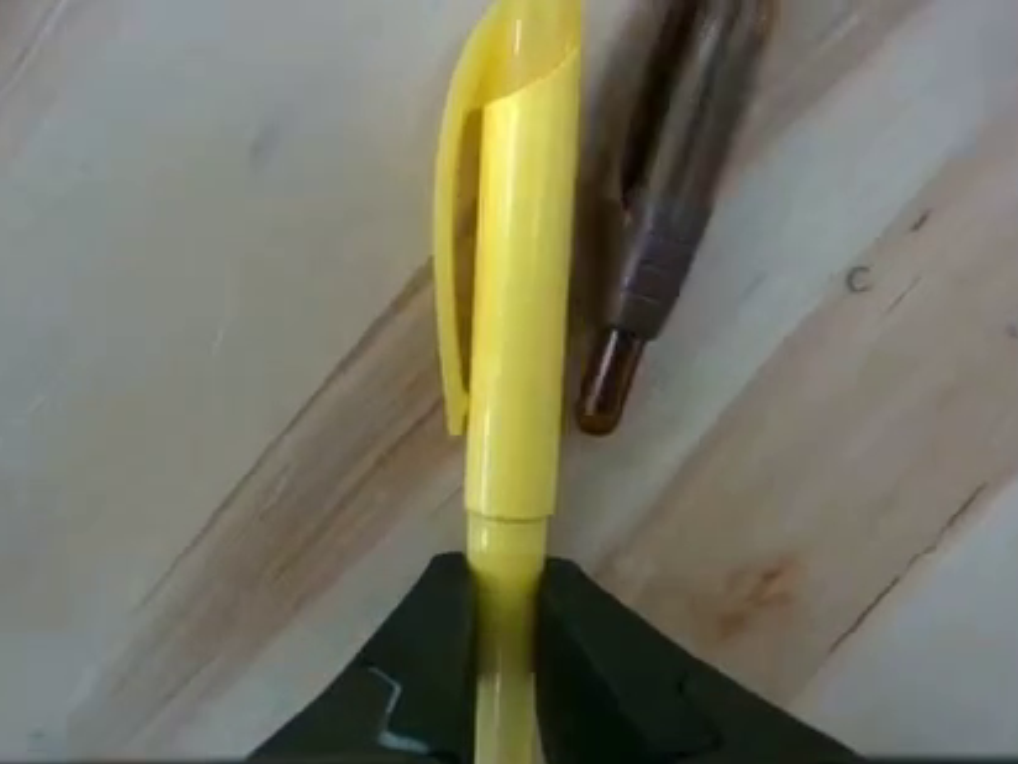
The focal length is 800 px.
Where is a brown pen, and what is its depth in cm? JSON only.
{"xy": [665, 233], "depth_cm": 9.8}
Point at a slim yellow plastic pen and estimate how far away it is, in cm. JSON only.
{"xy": [517, 72], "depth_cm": 8.6}
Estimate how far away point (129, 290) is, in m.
0.10
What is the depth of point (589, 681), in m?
0.08
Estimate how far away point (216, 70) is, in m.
0.09
